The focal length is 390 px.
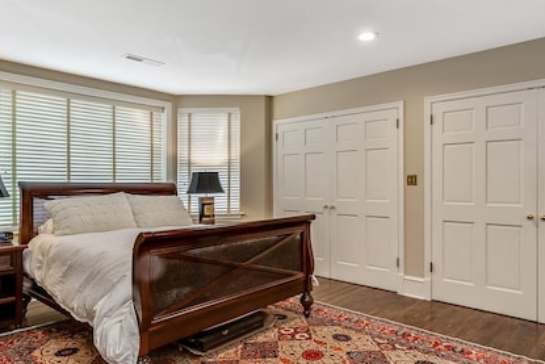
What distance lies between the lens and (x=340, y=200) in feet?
14.9

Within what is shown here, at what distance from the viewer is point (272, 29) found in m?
3.05

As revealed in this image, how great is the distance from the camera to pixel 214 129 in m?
5.27

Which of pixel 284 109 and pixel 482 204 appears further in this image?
pixel 284 109

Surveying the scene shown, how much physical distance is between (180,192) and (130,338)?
320 centimetres

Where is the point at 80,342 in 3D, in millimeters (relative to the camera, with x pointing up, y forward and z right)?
(-1151, 2881, -1369)

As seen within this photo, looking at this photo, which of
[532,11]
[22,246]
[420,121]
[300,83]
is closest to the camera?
[532,11]

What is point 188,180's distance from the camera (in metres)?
5.28

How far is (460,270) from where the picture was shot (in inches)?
141

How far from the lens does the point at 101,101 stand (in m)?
4.65

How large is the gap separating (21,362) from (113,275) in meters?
0.89

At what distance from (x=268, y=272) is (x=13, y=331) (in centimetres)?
200

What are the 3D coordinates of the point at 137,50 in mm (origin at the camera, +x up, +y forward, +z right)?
(1174, 3587, -1202)

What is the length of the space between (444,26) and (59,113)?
12.7ft

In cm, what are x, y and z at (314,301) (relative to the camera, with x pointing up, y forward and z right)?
(-112, 366, 40)

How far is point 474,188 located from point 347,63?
67.1 inches

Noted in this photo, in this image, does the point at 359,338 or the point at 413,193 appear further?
the point at 413,193

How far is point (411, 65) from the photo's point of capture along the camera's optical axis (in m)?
3.90

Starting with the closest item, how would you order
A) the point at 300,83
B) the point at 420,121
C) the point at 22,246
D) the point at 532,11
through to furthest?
1. the point at 532,11
2. the point at 22,246
3. the point at 420,121
4. the point at 300,83

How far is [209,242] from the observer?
2586 mm

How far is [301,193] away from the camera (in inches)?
195

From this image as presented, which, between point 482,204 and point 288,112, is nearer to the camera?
point 482,204

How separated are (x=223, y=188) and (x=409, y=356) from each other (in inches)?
128
